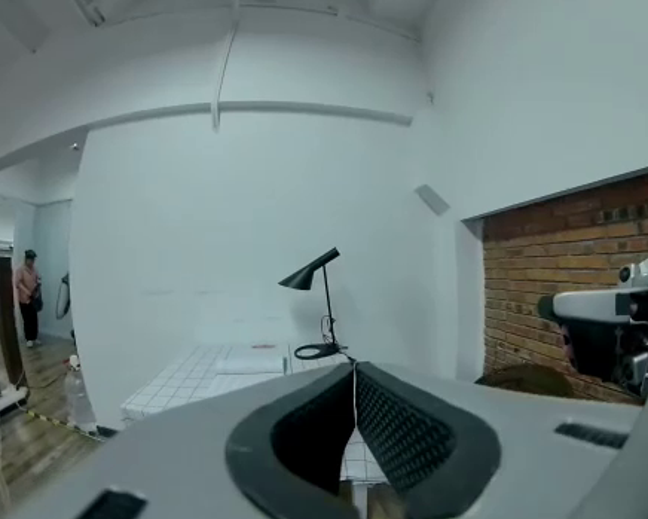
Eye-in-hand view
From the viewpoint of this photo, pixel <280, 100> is 120.3 centimetres away.
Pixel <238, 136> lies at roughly 122.3 centimetres from the camera.
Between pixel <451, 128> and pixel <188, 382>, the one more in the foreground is pixel <188, 382>.
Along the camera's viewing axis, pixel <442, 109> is 123.2 centimetres out.
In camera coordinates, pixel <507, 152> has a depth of 80.7 centimetres.
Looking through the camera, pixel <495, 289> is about 109.1 centimetres away.
